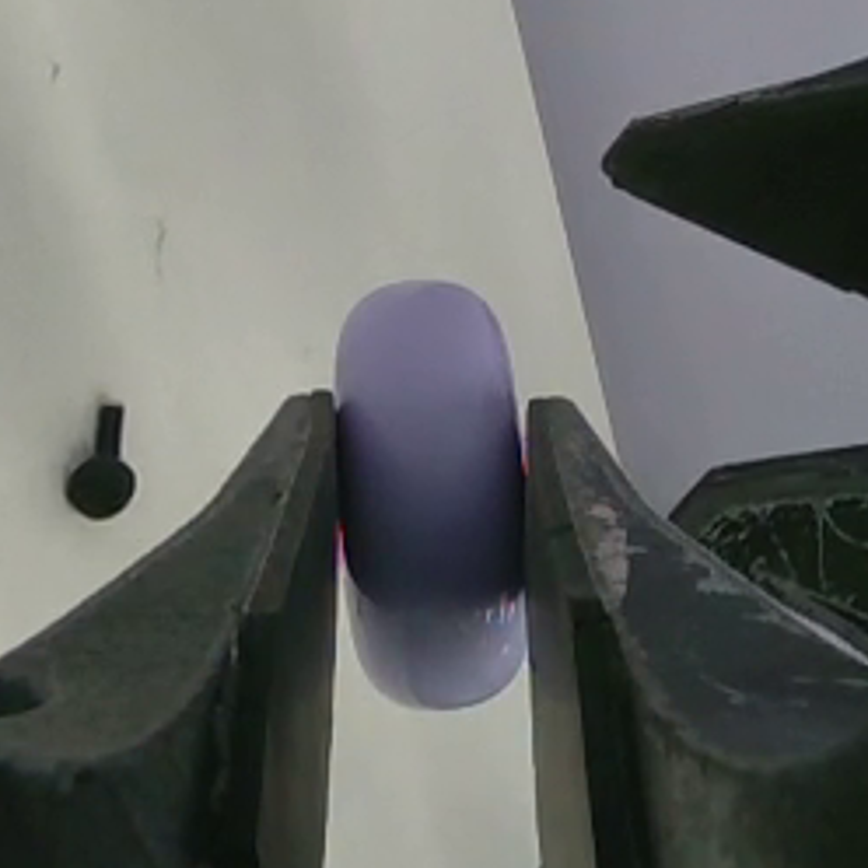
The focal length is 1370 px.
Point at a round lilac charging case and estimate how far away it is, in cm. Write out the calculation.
Position in the image: (432, 593)
Opposite edges: (420, 280), (441, 707)
Size in pixels = sqrt((441 - 420)^2 + (707 - 280)^2) = 428 px
Actual size: about 4.7 cm
Distance from the camera = focal length * actual size / size in pixels = 1370 * 4.7 / 428 = 15.0 cm
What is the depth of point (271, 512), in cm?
10.7
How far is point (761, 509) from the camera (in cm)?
18.0
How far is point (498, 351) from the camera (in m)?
0.15
